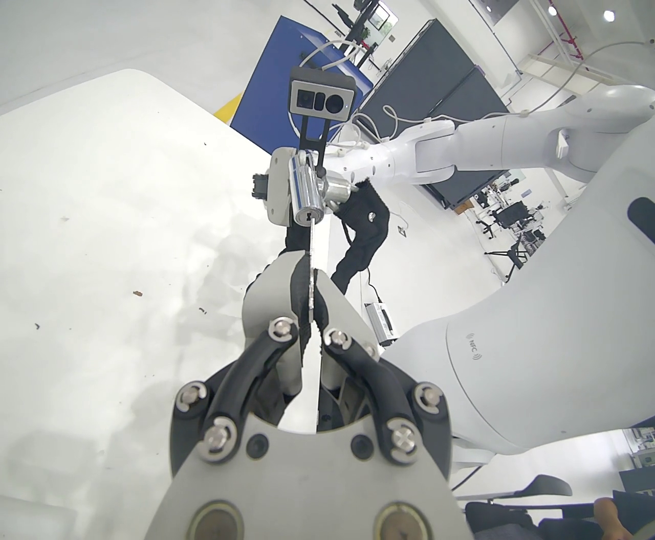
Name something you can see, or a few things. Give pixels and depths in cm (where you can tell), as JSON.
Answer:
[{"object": "flat metal key", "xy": [312, 279], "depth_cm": 12.5}, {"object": "black fabric-sleeved cable", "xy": [362, 230]}, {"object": "tabletop", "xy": [137, 293], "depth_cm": 30.5}, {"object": "chrome lock", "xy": [305, 188], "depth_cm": 14.7}]

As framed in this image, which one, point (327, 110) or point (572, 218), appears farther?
point (572, 218)

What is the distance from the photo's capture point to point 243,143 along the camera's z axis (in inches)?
24.78

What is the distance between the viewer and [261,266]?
45.1 cm

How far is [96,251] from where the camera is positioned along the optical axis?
0.300 metres

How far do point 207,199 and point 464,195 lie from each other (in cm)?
451.6

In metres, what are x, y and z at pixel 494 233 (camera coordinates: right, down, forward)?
(3.943, -0.865, 5.187)

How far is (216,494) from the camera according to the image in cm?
5.0

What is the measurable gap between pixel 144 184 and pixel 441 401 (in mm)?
489

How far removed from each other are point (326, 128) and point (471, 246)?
188.95 inches

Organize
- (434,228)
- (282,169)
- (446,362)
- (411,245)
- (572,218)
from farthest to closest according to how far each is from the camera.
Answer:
(434,228), (411,245), (446,362), (572,218), (282,169)

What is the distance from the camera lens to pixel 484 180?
371.9cm

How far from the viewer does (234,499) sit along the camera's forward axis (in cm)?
4.9

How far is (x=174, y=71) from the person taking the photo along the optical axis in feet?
5.636

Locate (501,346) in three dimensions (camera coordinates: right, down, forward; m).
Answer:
(0.241, 0.094, 0.304)

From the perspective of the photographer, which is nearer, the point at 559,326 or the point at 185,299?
the point at 559,326

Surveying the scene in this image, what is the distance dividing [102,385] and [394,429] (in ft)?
1.005

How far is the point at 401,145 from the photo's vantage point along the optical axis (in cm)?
45.3
